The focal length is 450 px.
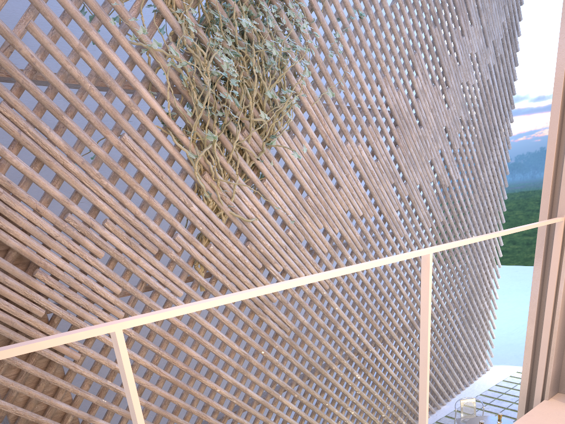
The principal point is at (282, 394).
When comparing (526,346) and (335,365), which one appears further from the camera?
(335,365)

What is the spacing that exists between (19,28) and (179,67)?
541 mm

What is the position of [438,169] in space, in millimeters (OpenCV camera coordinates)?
(1204, -1730, 3495)

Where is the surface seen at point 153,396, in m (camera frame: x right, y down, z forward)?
(-0.61, 0.01, 2.14)

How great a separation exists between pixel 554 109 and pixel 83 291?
159 centimetres

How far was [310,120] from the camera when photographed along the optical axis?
2.51 m

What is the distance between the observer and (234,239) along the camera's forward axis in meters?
2.22

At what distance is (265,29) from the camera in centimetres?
211

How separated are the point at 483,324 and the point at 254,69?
3658 millimetres

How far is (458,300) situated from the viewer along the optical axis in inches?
172

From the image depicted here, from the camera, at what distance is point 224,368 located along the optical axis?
95.4 inches

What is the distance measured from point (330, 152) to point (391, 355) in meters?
1.64

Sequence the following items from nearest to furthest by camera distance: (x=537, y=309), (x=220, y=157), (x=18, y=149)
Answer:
(x=537, y=309)
(x=18, y=149)
(x=220, y=157)

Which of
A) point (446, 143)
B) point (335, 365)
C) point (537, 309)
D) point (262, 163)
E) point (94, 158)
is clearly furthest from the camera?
point (446, 143)

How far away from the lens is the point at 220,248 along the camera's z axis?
2177 mm

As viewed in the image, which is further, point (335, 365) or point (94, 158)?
point (335, 365)

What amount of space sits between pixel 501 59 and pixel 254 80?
10.3ft

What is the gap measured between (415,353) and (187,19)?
2794mm

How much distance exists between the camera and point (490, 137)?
4032mm

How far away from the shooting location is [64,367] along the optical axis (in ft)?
10.5

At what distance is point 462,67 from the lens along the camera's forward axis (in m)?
3.46

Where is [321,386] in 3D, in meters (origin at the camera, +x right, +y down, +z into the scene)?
(0.25, -0.05, 2.97)

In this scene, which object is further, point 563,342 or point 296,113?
point 296,113
